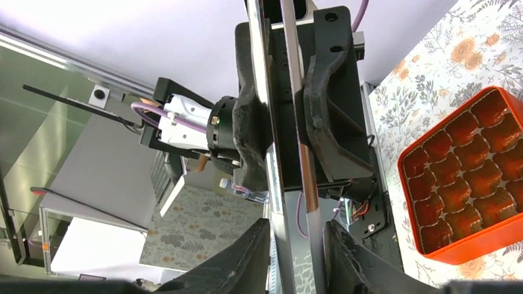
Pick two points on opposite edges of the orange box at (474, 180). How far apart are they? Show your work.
Physical span ≈ 19.2 cm
Edges: (439, 123), (512, 243)
Span in the image = sqrt((512 - 439)^2 + (243 - 123)^2) = 140 px
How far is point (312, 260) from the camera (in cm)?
11.6
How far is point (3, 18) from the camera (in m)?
0.681
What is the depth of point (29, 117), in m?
2.955
